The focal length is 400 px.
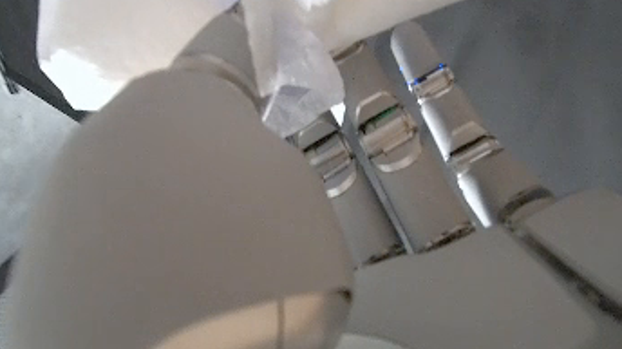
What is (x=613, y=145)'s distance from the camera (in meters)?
0.38

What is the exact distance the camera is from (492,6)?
1.207ft

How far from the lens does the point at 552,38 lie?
359 mm

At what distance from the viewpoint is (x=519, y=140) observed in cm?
42.4

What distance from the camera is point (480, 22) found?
1.250ft

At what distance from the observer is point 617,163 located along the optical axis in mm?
389

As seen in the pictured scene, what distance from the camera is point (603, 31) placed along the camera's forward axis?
13.28 inches

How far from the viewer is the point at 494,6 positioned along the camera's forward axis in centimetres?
36.7
